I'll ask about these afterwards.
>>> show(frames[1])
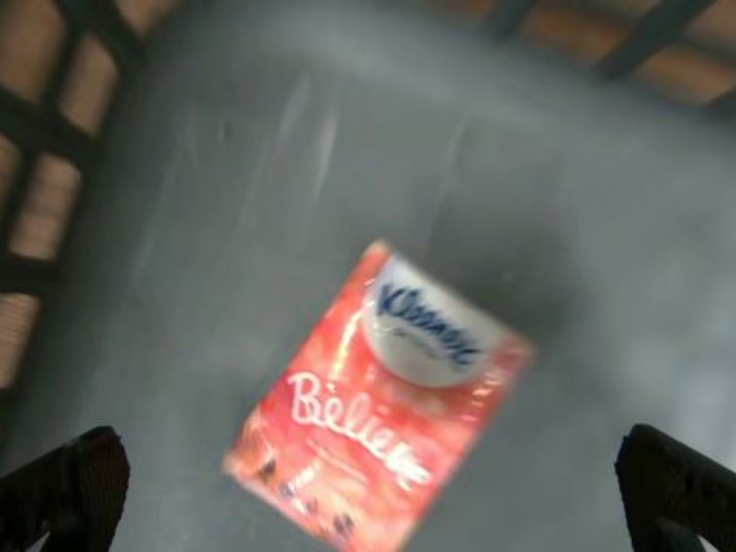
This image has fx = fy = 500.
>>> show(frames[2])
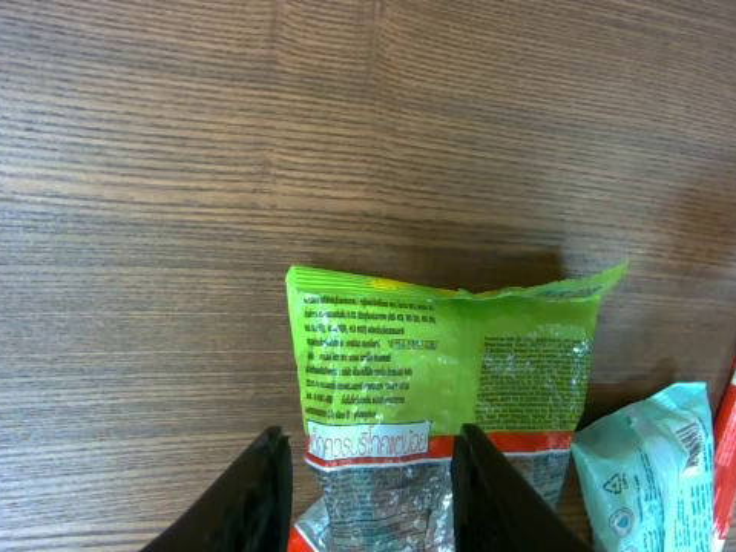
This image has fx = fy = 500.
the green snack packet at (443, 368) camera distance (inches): 7.2
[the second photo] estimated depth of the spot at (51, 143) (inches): 6.5
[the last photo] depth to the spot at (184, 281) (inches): 7.2
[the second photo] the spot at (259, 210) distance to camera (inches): 7.3
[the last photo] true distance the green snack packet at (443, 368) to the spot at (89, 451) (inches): 5.3
